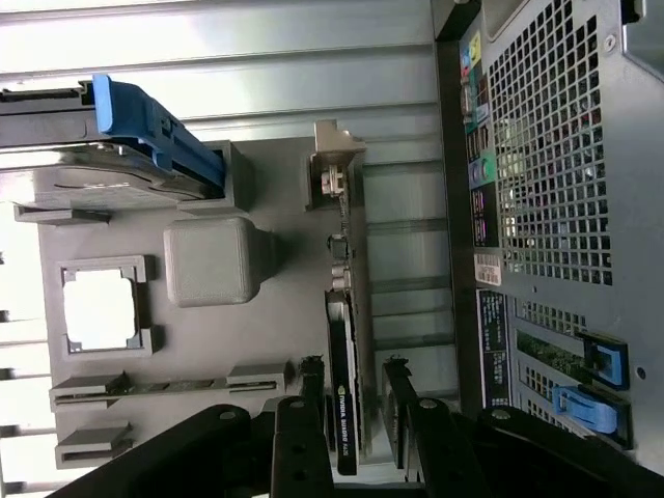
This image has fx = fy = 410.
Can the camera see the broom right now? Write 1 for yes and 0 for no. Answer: 0
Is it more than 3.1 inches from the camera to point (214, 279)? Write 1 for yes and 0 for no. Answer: 1
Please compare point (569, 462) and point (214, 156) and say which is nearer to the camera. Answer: point (569, 462)
